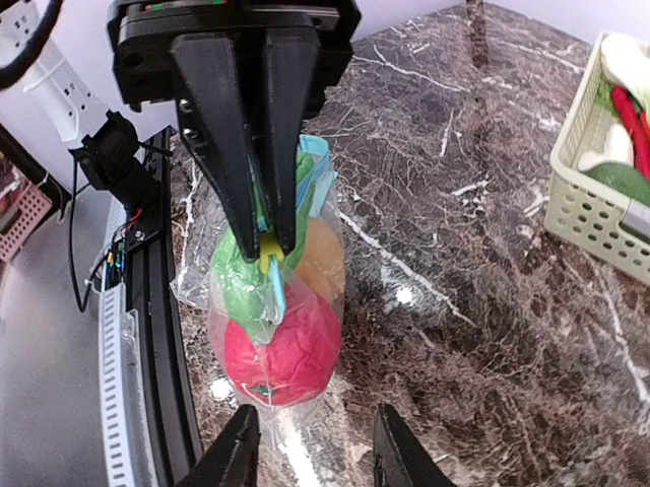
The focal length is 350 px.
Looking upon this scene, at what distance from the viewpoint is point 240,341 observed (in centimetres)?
14.7

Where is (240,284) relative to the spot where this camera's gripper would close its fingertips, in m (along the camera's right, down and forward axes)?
(-0.029, -0.036, 0.037)

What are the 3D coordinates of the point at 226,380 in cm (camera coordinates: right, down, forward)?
(-7.6, 11.8, 27.9)

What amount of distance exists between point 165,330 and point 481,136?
39.7cm

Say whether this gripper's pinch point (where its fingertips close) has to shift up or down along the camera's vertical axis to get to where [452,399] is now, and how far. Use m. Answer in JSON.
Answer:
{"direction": "down", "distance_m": 0.056}

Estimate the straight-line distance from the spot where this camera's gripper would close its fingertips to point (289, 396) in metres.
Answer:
0.066

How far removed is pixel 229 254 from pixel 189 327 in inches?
8.76

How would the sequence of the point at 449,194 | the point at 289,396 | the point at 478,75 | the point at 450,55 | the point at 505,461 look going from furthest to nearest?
the point at 450,55, the point at 478,75, the point at 449,194, the point at 505,461, the point at 289,396

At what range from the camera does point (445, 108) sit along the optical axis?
0.384 meters

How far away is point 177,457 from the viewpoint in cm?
24.9

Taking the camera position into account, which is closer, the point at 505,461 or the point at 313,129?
the point at 505,461

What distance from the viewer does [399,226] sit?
31.2 centimetres

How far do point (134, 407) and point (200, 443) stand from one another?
91mm

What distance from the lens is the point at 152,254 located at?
0.411m

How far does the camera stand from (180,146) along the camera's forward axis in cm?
55.2

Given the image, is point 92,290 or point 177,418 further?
point 92,290

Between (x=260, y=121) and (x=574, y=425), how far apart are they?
0.862 feet

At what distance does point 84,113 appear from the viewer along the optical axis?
1.096 feet

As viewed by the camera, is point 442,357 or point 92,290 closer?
point 442,357

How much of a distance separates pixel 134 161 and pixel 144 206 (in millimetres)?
67

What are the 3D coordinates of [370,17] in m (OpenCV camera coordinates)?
(0.104, -0.427, 0.557)

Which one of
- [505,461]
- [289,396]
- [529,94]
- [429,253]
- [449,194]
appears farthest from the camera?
[529,94]

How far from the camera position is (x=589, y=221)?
0.204 metres

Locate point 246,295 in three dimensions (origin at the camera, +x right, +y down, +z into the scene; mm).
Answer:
(-26, 20, 130)

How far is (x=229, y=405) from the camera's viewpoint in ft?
0.872

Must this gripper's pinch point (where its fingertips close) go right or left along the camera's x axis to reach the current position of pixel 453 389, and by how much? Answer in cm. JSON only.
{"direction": "right", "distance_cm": 9.7}

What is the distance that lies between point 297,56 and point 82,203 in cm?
66.1
